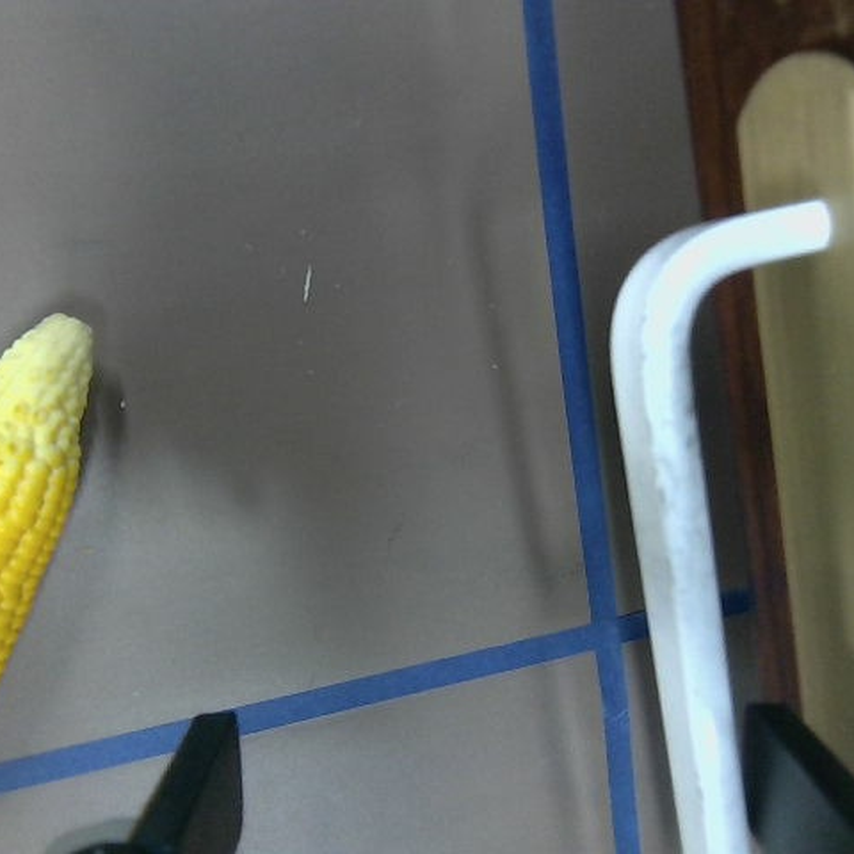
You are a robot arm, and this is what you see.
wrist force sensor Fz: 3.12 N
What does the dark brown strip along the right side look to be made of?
Wood
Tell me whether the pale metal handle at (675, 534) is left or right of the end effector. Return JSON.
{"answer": "right"}
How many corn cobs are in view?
One
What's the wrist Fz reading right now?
3.12 N
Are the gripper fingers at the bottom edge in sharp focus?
No, they're blurry
